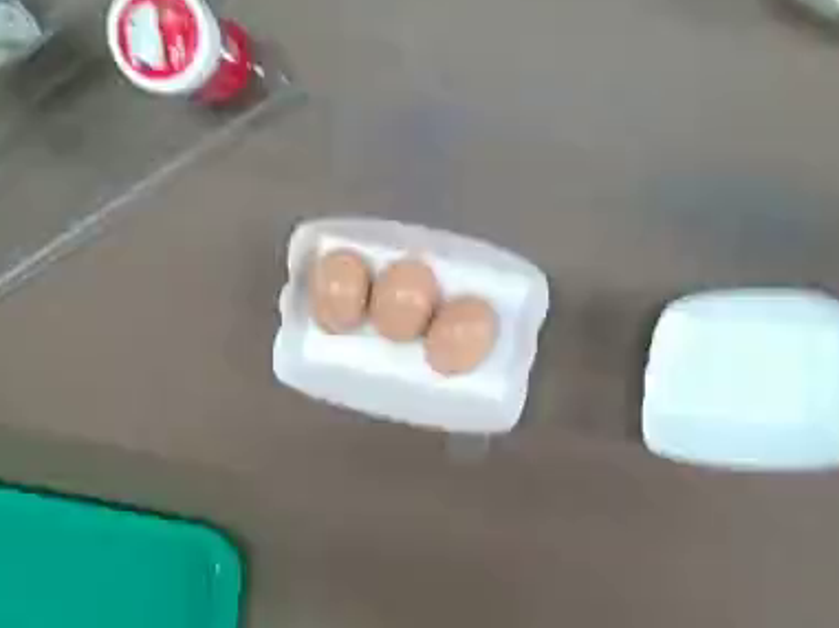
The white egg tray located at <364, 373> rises 2.6 cm from the table.
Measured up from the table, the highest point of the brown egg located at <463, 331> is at 4.1 cm.
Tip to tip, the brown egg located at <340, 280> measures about 5.5 cm.
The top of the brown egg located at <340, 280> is 3.5 cm above the table.
